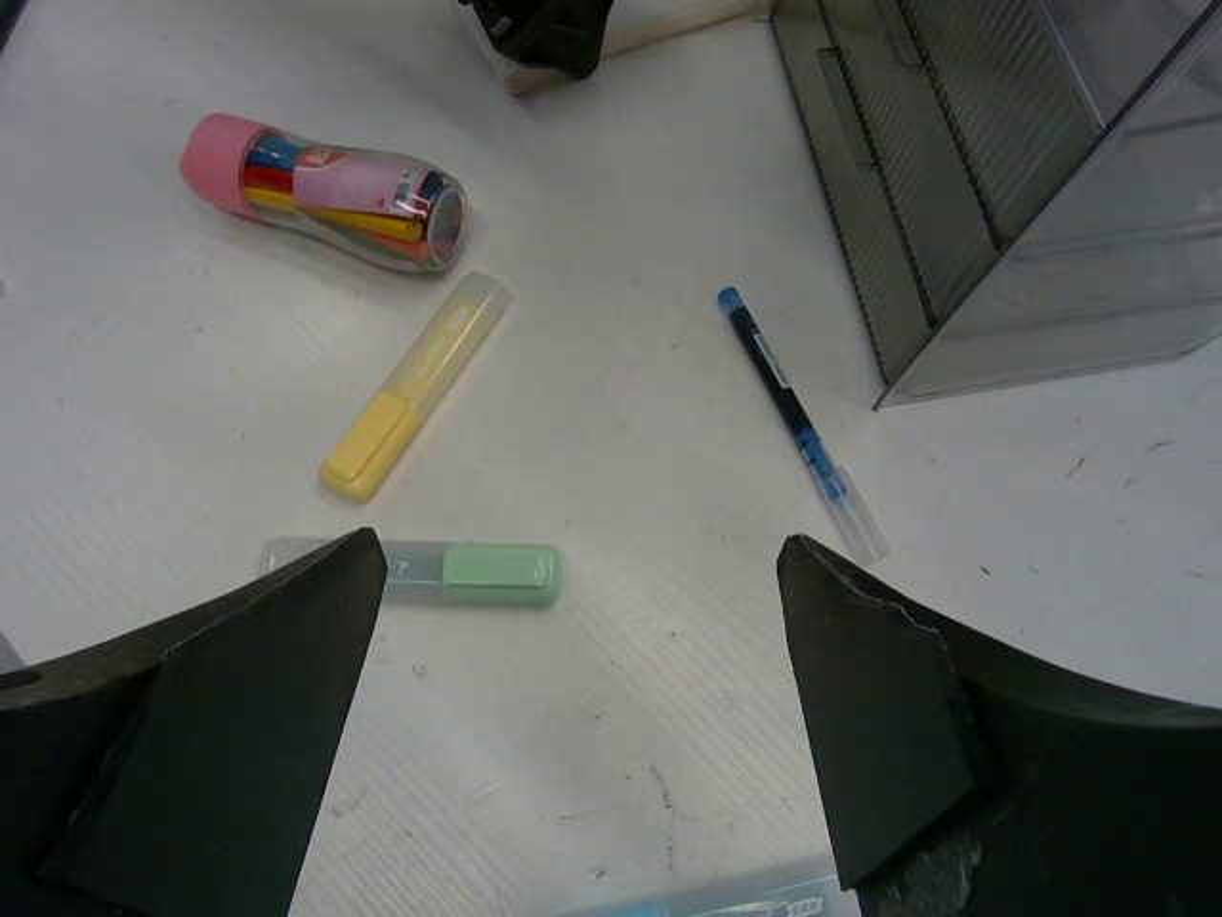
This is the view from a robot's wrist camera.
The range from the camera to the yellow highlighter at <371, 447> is 306 mm.
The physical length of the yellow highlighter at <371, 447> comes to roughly 120 mm.
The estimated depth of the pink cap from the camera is 333 mm.
